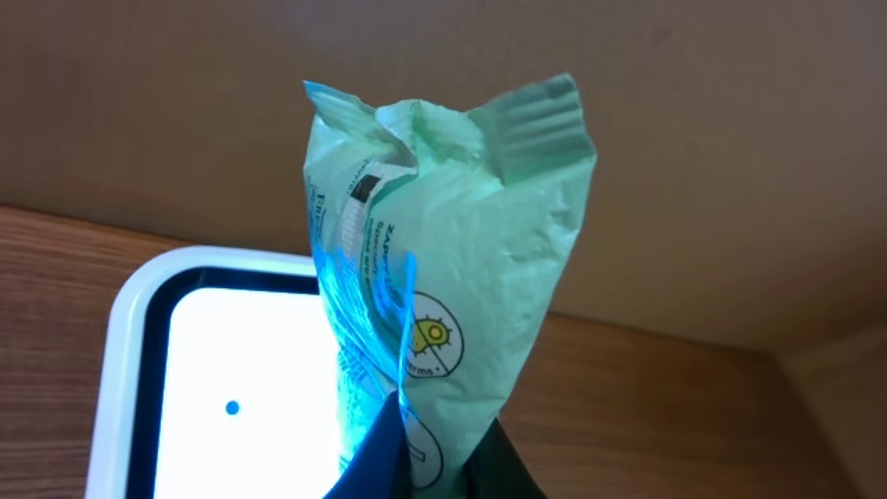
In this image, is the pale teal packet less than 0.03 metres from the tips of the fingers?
no
